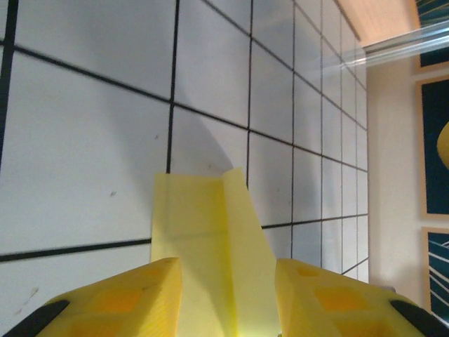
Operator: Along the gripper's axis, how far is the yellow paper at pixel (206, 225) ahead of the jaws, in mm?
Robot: Approximately 118mm.
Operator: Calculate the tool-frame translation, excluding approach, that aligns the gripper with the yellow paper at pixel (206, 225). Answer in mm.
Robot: Left by 16mm, then down by 71mm.
